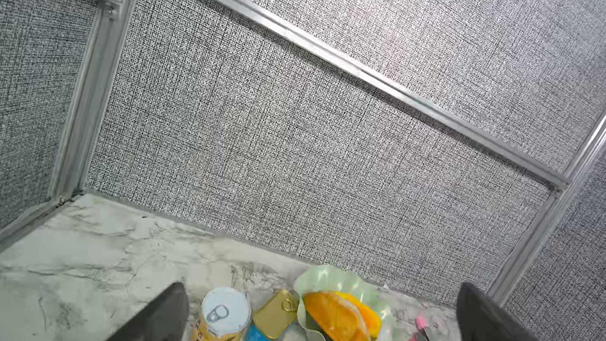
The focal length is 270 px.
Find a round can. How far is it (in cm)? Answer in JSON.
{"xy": [226, 309], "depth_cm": 39.2}
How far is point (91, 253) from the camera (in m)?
0.430
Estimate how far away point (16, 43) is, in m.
0.379
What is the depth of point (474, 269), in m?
0.816
